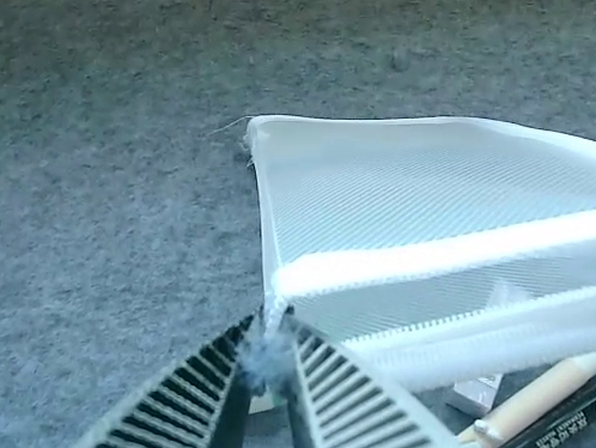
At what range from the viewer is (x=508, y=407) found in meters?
0.217

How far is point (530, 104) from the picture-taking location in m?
0.327

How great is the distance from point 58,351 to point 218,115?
0.531ft

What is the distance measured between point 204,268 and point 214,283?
10 mm

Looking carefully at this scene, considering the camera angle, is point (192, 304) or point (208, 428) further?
point (192, 304)

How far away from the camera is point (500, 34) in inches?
14.47

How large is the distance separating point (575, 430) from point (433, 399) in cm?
5.5

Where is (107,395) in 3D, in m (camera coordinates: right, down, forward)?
(-0.082, 0.074, 0.228)

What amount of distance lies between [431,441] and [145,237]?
0.707 feet

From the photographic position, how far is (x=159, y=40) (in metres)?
0.373

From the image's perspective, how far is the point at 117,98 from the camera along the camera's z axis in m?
0.338

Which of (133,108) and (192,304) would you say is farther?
(133,108)

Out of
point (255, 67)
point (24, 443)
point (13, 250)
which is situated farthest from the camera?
point (255, 67)

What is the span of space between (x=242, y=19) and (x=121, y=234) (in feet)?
0.627

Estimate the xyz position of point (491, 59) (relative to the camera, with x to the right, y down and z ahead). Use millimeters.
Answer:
(122, -104, 352)

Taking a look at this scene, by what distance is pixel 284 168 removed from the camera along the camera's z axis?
0.289 metres

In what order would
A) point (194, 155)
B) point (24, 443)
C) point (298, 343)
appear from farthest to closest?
point (194, 155) > point (24, 443) > point (298, 343)

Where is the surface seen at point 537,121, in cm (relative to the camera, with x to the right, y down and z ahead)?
(13.7, -5.8, 31.8)

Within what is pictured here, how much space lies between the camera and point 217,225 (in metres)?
0.278

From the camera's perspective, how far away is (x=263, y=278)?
25.9 centimetres

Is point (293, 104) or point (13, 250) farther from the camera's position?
point (293, 104)

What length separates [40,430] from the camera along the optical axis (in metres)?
0.221

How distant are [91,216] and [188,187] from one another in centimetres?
5.3
